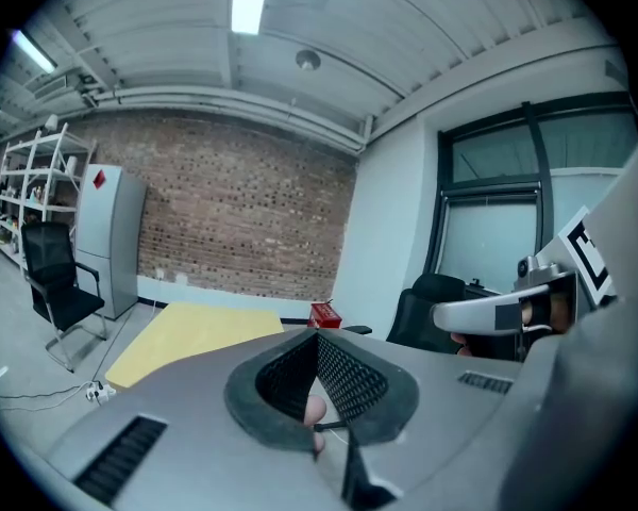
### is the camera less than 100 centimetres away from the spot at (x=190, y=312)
Yes

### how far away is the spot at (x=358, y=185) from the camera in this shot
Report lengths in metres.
Around 2.079 metres

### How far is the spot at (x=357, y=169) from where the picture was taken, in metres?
Around 2.142 metres

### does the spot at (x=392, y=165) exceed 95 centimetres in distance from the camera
Yes

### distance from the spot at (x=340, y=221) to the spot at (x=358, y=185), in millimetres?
Around 568 millimetres

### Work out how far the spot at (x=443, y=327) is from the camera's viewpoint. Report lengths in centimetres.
Around 11.3 centimetres

